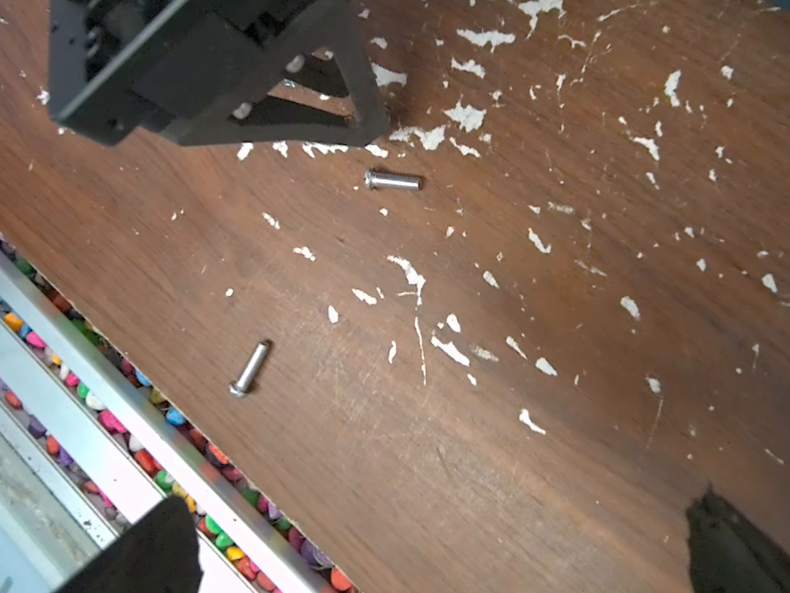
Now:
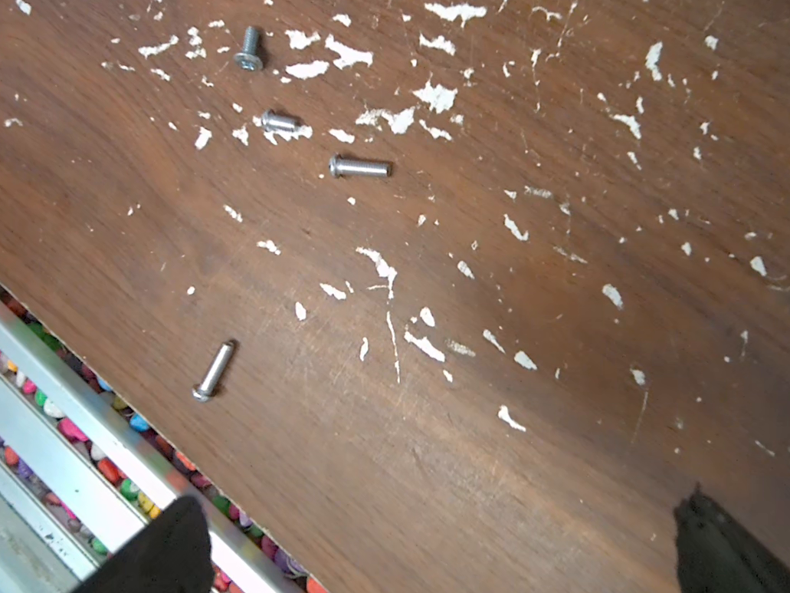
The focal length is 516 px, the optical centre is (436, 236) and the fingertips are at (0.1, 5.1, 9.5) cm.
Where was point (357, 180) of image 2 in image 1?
[389, 192]
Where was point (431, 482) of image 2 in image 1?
[454, 481]
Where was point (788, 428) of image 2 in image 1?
out of view
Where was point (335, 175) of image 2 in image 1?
[369, 187]
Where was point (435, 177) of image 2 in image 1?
[464, 191]
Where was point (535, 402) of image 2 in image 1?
[555, 406]
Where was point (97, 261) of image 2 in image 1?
[141, 262]
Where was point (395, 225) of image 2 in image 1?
[425, 236]
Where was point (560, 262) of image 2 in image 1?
[581, 275]
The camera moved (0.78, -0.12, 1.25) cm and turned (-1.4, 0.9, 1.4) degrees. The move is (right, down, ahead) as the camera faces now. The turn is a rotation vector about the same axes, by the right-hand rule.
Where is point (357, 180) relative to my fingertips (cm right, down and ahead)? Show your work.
In image 1: (389, 192)
Lens distortion: small
Corrected for the turn = (389, 192) rotated by (1.4, -0.9, -1.4) degrees = (379, 180)
Shift in x = 379 - 357 = 22 px
Pixels from centre = 379 - 436 = -57 px
Depth = (focal length * move right - pixels from centre * move ahead) / shift = (516 * 0.78 - (-57) * 1.25) / 22 = (402.48 - (-71.25)) / 22 = 473.73 / 22 = 21.5 cm
Right of the camera = (x - centre x) * depth / focal length = (357 - 436) * 21.5 / 516 = -3.3 cm
Down from the camera = (y - centre y) * depth / focal length = (180 - 236) * 21.5 / 516 = -2.3 cm
From the fingertips = (right, down, depth) - fingertips = (-3.3, -2.3, 21.5) - (0.1, 5.1, 9.5) = (-3.4, -7.4, 12.0) cm
Between the fingers? no
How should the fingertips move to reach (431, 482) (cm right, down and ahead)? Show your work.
In image 1: (454, 481)
Lens distortion: small
Corrected for the turn = (454, 481) rotated by (1.4, -0.9, -1.4) degrees = (451, 465)
Shift in x = 451 - 431 = 20 px
Pixels from centre = 451 - 436 = 15 px
Depth = (focal length * move right - pixels from centre * move ahead) / shift = (516 * 0.78 - 15 * 1.25) / 20 = (402.48 - 18.75) / 20 = 383.73 / 20 = 19.2 cm
Right of the camera: about -0.2 cm
Down from the camera: about 8.5 cm
From the fingertips = (right, down, depth) - fingertips = (-0.2, 8.5, 19.2) - (0.1, 5.1, 9.5) = (-0.3, 3.4, 9.7) cm
Between the fingers? no
